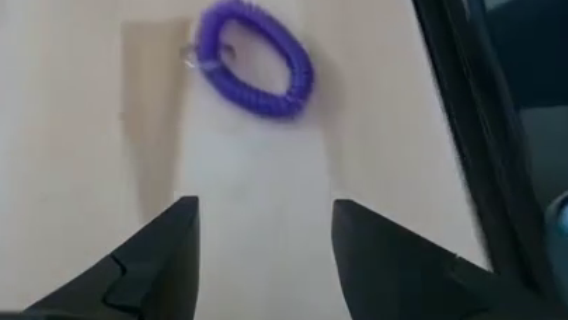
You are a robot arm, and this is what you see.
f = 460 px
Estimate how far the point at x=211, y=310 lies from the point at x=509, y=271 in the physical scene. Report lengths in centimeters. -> 10.8cm.
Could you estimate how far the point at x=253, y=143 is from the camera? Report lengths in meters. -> 0.185m.
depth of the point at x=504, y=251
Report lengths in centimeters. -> 17.9cm.
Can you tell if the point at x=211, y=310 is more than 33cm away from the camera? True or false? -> False.
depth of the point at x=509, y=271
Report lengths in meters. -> 0.176m.
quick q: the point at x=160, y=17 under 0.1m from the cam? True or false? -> False.
